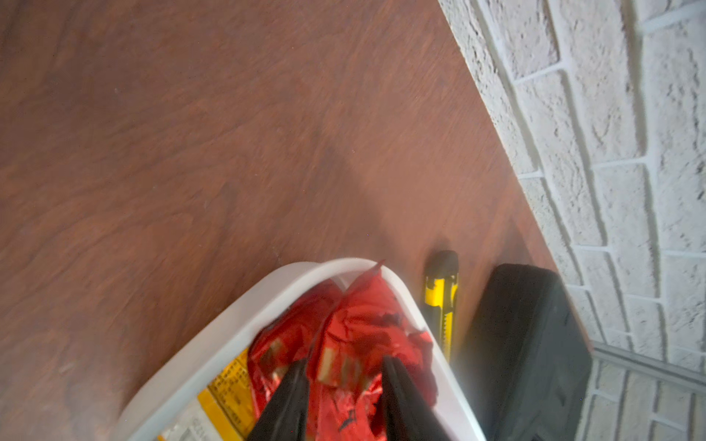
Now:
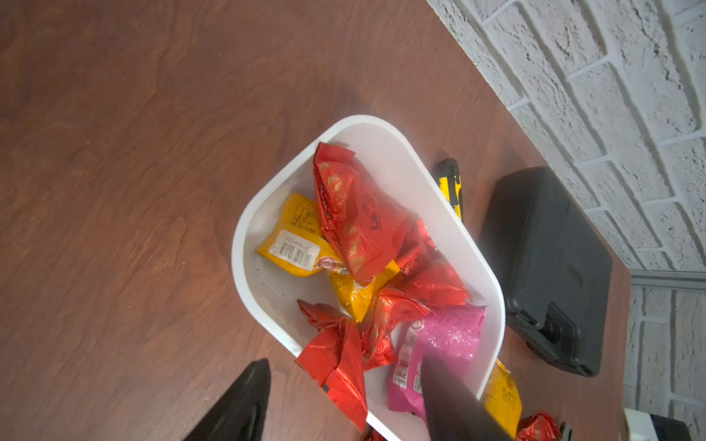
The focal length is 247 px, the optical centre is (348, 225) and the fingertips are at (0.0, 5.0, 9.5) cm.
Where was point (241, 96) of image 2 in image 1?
[152, 165]
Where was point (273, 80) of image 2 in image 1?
[216, 139]
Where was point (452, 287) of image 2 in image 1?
out of view
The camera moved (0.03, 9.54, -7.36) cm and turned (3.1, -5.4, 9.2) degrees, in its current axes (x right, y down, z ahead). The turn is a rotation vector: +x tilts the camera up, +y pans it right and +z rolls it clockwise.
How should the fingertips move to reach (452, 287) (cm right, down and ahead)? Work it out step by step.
In image 1: out of view, so can't triangulate
Depth ≈ 20.4 cm
Right of the camera ≈ 8.6 cm
Down from the camera ≈ 4.8 cm
Offset = (right, down, depth) − fingertips = (8.6, 4.8, 20.4) − (0.0, 5.0, 9.5) = (8.6, -0.2, 10.9) cm
Between the fingers? no
